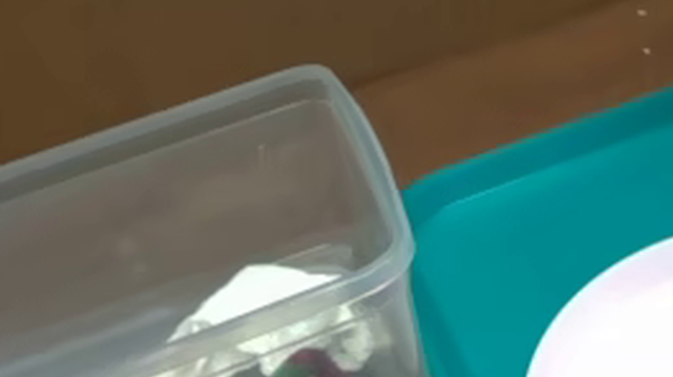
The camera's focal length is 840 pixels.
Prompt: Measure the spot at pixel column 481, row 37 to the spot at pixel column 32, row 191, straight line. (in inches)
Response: 14.1 inches

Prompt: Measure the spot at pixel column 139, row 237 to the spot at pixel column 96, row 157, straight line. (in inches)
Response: 1.9 inches

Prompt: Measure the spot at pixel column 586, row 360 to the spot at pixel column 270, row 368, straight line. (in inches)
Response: 4.6 inches

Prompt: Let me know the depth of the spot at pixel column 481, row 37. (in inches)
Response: 24.6 inches

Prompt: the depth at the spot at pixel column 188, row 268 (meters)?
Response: 0.431 meters

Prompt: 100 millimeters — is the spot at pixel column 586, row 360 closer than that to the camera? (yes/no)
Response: No

